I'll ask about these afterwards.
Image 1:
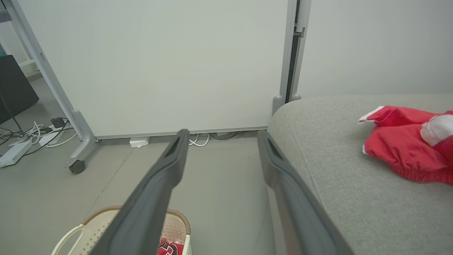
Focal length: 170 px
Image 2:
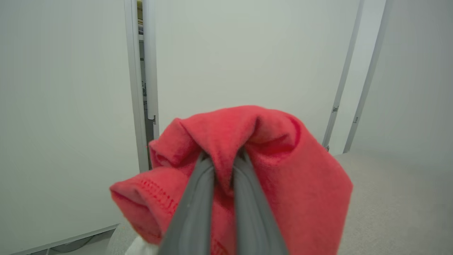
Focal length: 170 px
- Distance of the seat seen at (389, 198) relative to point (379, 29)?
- 807mm
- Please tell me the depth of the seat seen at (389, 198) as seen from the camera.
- 466mm
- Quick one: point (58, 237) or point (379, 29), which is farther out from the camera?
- point (379, 29)
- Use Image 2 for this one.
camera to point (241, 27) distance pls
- 608mm
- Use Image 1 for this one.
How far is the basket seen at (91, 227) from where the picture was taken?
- 436mm
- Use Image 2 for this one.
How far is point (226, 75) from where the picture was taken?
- 653mm
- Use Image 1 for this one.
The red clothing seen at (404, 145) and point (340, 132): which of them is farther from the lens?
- point (340, 132)
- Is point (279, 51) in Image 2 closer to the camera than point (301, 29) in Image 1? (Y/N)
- N
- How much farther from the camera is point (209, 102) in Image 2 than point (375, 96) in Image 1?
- 211mm
